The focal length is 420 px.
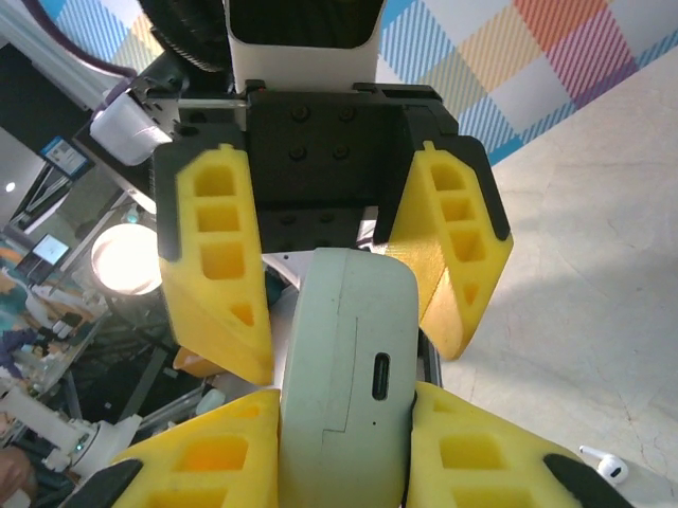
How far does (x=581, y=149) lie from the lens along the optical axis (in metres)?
0.516

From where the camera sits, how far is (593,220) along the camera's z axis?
1.419ft

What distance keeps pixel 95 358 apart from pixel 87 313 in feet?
1.408

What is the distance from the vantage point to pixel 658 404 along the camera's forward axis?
291 mm

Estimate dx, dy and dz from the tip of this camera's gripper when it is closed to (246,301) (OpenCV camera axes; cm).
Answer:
(-2.2, -2.4, 0.6)

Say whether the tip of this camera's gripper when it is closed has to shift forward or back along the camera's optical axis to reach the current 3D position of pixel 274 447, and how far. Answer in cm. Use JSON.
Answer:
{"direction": "back", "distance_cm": 2.4}

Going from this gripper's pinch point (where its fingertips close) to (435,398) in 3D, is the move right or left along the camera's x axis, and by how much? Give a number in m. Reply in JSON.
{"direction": "right", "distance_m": 0.018}

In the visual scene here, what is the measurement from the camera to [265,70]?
0.456ft

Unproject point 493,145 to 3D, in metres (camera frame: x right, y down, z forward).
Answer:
(0.261, -0.181, 0.681)

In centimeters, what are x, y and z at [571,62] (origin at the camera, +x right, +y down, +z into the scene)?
(34.0, -27.6, 59.1)

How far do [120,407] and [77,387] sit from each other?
1.065ft

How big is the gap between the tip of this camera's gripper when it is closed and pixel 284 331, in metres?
0.687

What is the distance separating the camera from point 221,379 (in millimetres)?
844

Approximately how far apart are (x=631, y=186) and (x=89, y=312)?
3669mm

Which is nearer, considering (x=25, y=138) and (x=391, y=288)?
(x=391, y=288)

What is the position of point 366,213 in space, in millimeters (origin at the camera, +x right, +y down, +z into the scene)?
(13, -17, 165)

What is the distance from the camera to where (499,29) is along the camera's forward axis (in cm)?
57.5

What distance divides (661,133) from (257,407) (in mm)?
539

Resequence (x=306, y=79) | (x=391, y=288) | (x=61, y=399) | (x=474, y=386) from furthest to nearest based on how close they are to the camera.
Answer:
(x=61, y=399), (x=474, y=386), (x=306, y=79), (x=391, y=288)

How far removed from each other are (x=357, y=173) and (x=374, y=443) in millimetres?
106

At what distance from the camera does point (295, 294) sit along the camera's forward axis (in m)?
0.841

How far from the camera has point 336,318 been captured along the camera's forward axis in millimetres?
82

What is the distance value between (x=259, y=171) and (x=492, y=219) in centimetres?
8.0

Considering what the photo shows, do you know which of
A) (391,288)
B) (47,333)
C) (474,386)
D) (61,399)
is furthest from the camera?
(47,333)

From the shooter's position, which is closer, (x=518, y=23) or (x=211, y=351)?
(x=211, y=351)

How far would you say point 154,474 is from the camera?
5.9 centimetres
